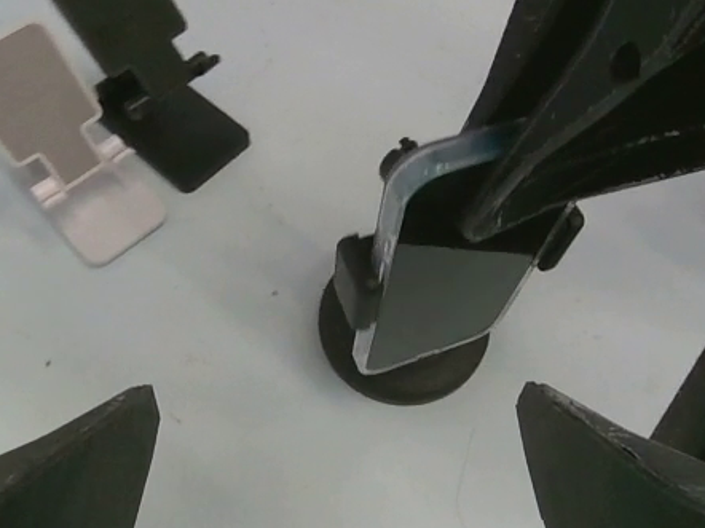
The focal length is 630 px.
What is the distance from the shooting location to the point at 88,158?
16.19 inches

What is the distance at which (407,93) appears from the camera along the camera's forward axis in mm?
513

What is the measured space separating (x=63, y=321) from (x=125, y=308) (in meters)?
0.041

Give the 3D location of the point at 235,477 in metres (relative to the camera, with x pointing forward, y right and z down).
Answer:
(0.363, -0.070, 0.128)

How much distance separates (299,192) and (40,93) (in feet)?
0.584

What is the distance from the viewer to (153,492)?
35.7 cm

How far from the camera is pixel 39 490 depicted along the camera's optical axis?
0.288ft

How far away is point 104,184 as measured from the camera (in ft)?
1.475

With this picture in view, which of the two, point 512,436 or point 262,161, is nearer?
point 512,436

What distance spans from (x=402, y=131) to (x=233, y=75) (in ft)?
0.477

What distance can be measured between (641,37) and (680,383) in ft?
1.110

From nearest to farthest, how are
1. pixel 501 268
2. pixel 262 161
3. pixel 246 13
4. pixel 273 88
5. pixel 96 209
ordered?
pixel 501 268 → pixel 96 209 → pixel 262 161 → pixel 273 88 → pixel 246 13

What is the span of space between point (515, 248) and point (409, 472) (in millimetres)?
189

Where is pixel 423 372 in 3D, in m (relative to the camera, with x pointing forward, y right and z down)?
(0.384, 0.044, 0.068)

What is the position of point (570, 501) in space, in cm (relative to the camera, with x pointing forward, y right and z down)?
(11.3, 4.0, 4.4)

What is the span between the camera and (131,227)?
0.437 m

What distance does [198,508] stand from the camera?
35.4 centimetres

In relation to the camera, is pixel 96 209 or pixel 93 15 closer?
pixel 93 15

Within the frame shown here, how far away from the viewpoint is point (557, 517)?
0.120m

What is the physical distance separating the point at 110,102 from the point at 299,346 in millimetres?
245

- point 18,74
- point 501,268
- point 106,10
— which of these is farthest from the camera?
point 106,10

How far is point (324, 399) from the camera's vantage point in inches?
15.32

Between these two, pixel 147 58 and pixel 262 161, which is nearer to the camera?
pixel 147 58
